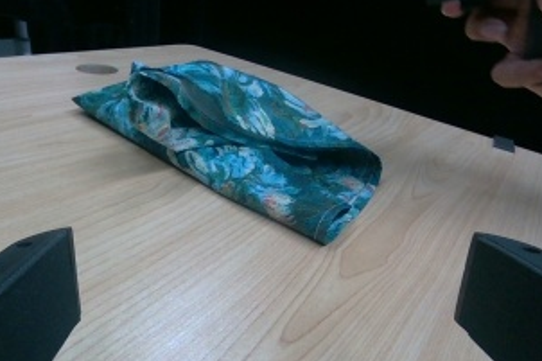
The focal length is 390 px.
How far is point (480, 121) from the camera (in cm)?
50.1
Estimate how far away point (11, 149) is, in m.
0.274
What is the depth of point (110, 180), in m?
0.257
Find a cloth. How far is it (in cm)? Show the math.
Pixel: (214, 119)
Endpoints: (132, 70), (363, 207)
Span in pixels = sqrt((363 - 132)^2 + (207 - 70)^2) = 269 px
Actual span ≈ 18.2 cm
Distance from the camera = focal length * actual span / span in pixels = 390 * 18.2 / 269 = 26.4 cm
